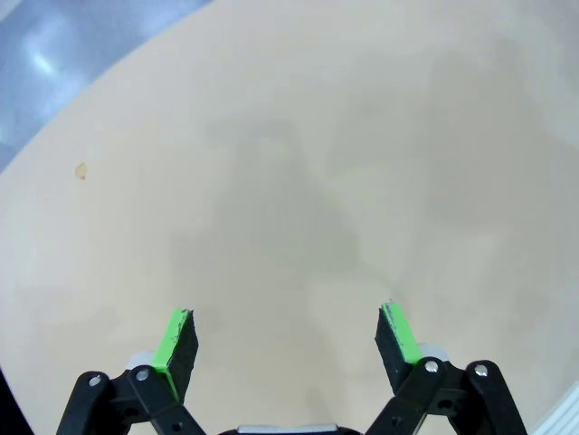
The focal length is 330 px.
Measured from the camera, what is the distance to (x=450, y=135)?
0.914ft

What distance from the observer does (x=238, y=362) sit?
0.262 m

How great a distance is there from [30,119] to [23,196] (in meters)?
1.608

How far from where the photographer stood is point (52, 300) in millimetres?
280

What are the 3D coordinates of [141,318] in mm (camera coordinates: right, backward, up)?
(-135, -273, -88)

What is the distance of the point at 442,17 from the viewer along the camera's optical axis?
0.980 feet

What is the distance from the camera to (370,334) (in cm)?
25.9

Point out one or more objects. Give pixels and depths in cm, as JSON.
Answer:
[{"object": "bare tan table", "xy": [298, 181], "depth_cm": 28.1}]

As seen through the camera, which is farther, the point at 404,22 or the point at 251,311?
the point at 404,22

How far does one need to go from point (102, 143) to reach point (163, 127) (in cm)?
7.3

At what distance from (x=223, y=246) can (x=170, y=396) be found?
19.8 cm

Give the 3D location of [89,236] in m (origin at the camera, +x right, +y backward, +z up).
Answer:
(-0.199, -0.287, -0.013)

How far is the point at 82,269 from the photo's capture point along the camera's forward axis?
11.13 inches

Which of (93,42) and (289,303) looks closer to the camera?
(289,303)

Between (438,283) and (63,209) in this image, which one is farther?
(63,209)

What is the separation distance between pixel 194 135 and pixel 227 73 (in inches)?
2.84

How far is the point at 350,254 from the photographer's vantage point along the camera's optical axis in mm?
270

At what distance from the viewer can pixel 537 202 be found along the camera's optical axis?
264 millimetres
